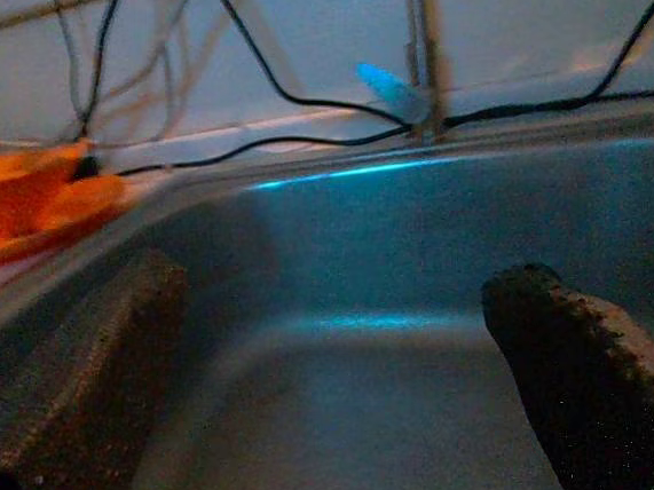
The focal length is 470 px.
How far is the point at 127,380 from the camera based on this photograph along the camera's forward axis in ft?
0.23

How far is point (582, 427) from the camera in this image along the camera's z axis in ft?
0.24

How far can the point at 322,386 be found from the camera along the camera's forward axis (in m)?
0.38

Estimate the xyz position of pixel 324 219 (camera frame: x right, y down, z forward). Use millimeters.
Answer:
(-3, -22, 395)

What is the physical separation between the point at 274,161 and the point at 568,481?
1.306ft

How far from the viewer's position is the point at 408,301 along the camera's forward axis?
0.40 m

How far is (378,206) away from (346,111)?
114 millimetres

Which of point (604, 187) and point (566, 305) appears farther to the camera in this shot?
point (604, 187)

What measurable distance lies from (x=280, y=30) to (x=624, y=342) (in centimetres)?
41.9

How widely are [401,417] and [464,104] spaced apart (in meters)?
0.28

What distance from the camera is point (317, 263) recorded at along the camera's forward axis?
0.41 meters

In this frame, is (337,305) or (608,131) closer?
(608,131)

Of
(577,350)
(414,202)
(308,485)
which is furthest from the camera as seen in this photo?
(414,202)

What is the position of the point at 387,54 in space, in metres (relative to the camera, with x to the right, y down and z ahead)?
(0.053, -0.168, 0.404)

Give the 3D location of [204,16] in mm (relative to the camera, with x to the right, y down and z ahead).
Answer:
(-117, -217, 427)

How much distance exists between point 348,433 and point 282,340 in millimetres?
114

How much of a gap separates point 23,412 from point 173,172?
45.9 cm

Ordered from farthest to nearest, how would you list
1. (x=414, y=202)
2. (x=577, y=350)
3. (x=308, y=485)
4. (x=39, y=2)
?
(x=39, y=2), (x=414, y=202), (x=308, y=485), (x=577, y=350)

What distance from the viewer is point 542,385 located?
0.08 metres

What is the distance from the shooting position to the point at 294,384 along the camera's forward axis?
0.39m

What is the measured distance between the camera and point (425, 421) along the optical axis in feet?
1.10

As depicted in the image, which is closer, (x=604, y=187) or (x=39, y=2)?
(x=604, y=187)

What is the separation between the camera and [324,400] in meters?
0.37
